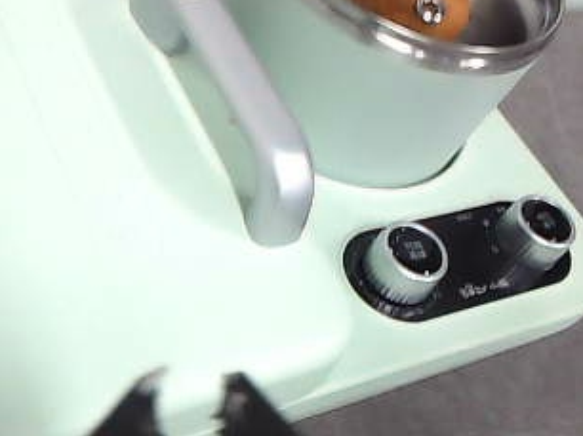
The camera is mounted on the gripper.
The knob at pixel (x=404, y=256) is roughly 3.2 centimeters across.
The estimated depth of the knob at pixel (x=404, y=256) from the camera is 38.7 centimeters.
